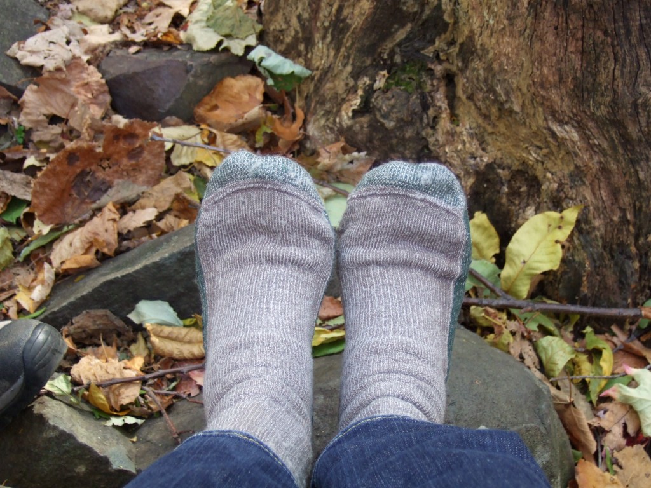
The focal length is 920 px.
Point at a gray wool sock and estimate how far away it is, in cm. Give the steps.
Pixel: (402, 290)
Edge pixels: (390, 413), (411, 163)
Size in pixels = sqrt((411 - 390)^2 + (413 - 163)^2) = 251 px
True size: about 20.8 cm
Distance = focal length * true size / size in pixels = 920 * 20.8 / 251 = 76.2 cm
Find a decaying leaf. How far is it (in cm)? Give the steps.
Pixel: (97, 173)
Edge pixels: (32, 207), (162, 143)
Size in pixels = sqrt((162 - 32)^2 + (207 - 143)^2) = 145 px
True size: about 14.4 cm
Distance = focal length * true size / size in pixels = 920 * 14.4 / 145 = 91.4 cm
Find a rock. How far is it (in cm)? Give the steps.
Pixel: (164, 80)
Edge pixels: (109, 88), (249, 68)
Size in pixels = sqrt((249 - 109)^2 + (88 - 68)^2) = 141 px
True size: about 15.1 cm
Distance = focal length * true size / size in pixels = 920 * 15.1 / 141 = 98.5 cm
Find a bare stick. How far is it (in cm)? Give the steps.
Pixel: (143, 377)
Edge pixels: (72, 389), (205, 365)
Size in pixels = sqrt((205 - 72)^2 + (389 - 365)^2) = 135 px
True size: about 11.5 cm
Distance = focal length * true size / size in pixels = 920 * 11.5 / 135 = 78.4 cm
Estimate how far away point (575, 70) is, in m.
0.732
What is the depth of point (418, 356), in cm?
71.3
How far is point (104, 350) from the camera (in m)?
0.815
